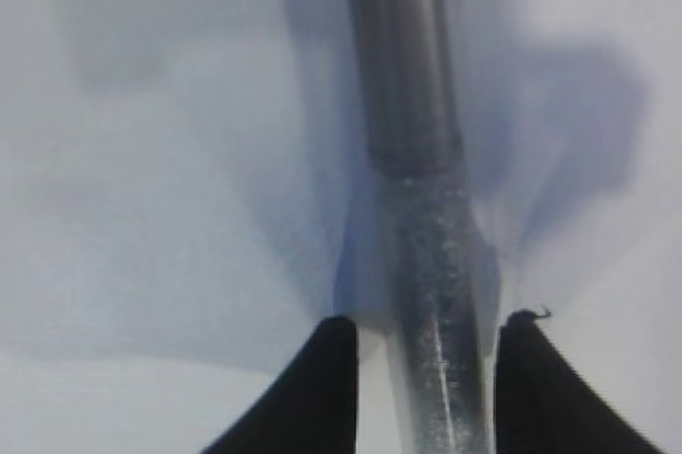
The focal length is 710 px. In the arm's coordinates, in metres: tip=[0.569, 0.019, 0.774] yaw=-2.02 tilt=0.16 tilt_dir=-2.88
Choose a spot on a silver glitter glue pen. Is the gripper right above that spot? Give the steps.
Silver glitter glue pen: at (421, 278)
Going straight down, the gripper lands at: (428, 368)
Gap right in the picture ≈ -0.002 m
Gap up in the picture ≈ 0.017 m
Picture right, in the arm's axes = (cos(yaw), sin(yaw)) = (cos(-2.02), sin(-2.02)) = (-0.434, -0.901)
Picture up, in the arm's axes = (-sin(yaw), cos(yaw)) = (0.901, -0.434)
Move = gap right × picture right + gap up × picture up = -0.002 × (-0.434, -0.901) + 0.017 × (0.901, -0.434) = (0.016, -0.006) m
New position = tip + move = (0.569, 0.019) + (0.016, -0.006) = (0.585, 0.013) m
Distance to move = √(0.016² + (-0.006)²) = 0.017 m
Lined up (within 0.02 m)? 0.017 < 0.02, so yes
